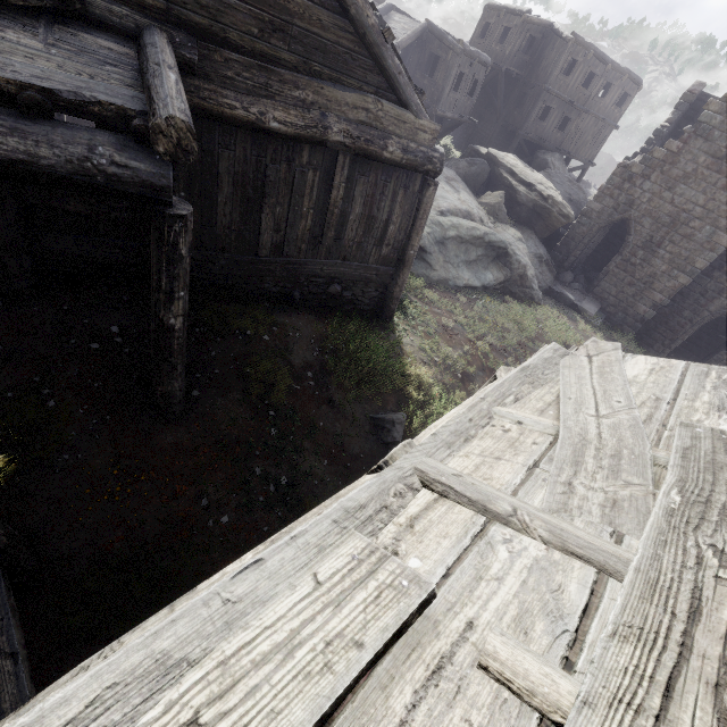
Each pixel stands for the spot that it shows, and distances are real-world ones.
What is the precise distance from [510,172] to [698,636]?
23404 millimetres

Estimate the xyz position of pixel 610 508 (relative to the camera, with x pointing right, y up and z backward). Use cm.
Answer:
(114, -67, -168)

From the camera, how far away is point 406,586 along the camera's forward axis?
135 centimetres

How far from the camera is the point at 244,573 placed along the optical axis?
139 cm

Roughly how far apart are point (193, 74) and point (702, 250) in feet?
70.5

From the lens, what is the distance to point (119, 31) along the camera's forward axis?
4.31 m

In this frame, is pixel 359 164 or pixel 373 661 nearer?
pixel 373 661

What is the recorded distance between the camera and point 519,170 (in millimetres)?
20109

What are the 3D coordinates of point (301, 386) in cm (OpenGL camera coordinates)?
(-120, -45, -707)

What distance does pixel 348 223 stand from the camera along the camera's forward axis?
718 centimetres

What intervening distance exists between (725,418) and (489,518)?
189 cm

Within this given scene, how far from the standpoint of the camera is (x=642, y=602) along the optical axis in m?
1.15

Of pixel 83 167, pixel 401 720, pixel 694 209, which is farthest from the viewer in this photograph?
pixel 694 209

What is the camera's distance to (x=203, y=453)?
574cm

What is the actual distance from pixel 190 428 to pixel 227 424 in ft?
1.89

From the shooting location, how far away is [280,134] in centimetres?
568

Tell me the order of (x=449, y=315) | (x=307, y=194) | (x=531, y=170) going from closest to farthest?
(x=307, y=194)
(x=449, y=315)
(x=531, y=170)

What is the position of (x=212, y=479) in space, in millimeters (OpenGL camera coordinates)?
(-2319, -1794, -5602)

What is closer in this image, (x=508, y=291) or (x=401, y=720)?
(x=401, y=720)

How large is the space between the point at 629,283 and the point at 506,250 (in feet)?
26.9

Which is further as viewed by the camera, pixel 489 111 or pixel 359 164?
pixel 489 111

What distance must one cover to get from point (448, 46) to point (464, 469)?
80.3 ft

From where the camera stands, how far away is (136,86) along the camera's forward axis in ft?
12.3
